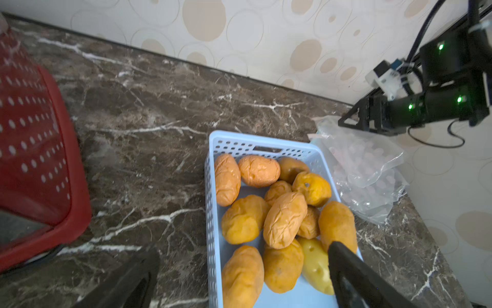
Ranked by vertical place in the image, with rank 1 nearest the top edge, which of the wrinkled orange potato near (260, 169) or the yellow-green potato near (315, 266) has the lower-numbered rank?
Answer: the wrinkled orange potato
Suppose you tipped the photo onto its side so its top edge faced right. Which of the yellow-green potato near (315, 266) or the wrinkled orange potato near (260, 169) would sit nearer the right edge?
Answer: the wrinkled orange potato
